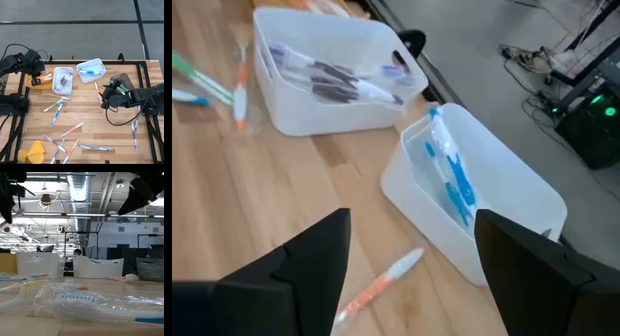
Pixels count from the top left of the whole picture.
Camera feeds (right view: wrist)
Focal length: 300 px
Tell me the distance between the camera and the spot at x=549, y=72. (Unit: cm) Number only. 319.7
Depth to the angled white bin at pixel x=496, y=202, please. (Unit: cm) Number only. 41.7
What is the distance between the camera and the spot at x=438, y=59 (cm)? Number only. 251.7
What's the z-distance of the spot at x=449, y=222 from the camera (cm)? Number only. 31.7
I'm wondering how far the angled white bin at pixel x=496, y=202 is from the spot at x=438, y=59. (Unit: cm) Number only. 230.8
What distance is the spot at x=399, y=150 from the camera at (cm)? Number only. 32.6
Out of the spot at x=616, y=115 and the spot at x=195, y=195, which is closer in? spot at x=195, y=195
